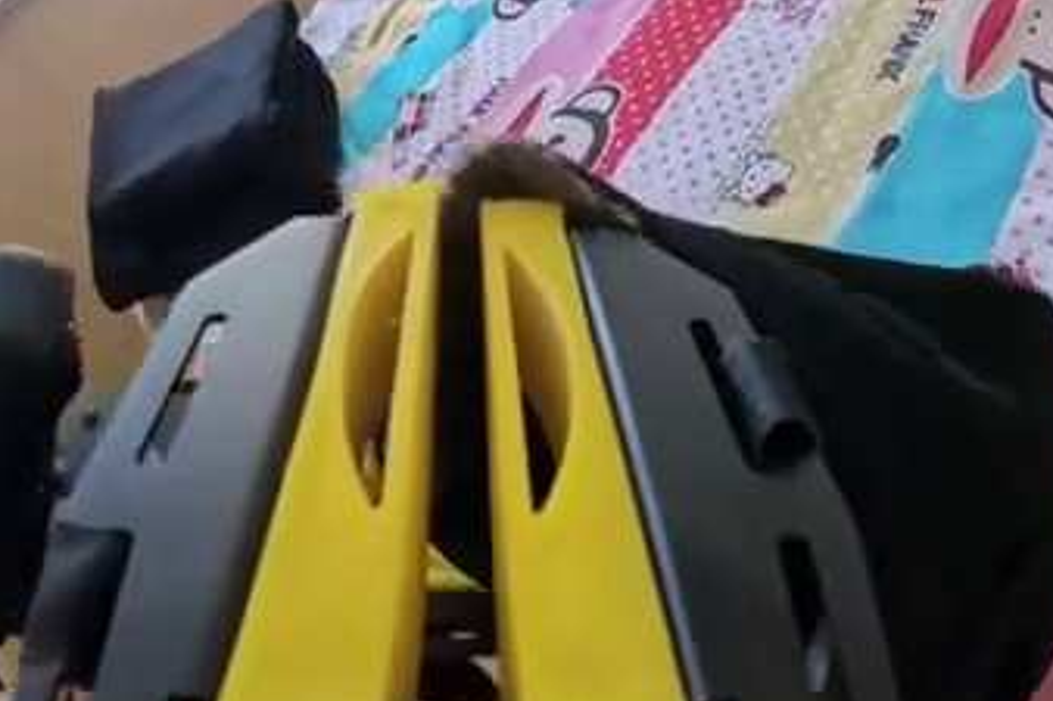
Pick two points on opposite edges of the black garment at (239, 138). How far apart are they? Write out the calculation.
Actual size ≈ 29.4 cm
Edges: (89, 216), (330, 92)
Apparent size = sqrt((330 - 89)^2 + (216 - 92)^2) = 271 px
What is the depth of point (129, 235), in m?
0.858
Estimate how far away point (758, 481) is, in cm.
7.6
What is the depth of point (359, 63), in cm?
104.8
